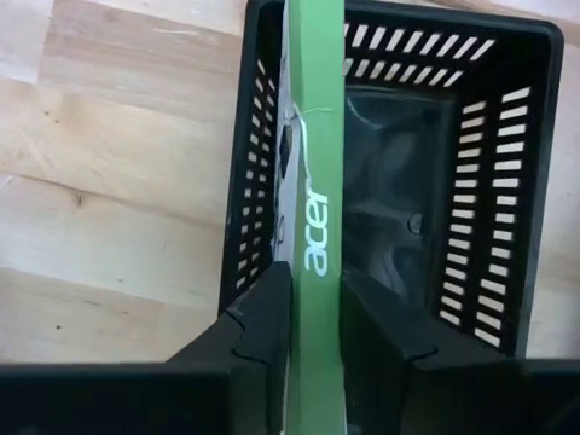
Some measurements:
the surface at [198, 77] ↔ the surface at [163, 148] distance: 3.8 cm
distance between the surface at [160, 128] and the surface at [338, 406]: 14.9 cm
farther of the surface at [220, 347] and the surface at [338, 406]: the surface at [338, 406]
the surface at [163, 148] z distance from camera: 19.0 cm
estimated depth of the surface at [125, 85]: 18.8 cm
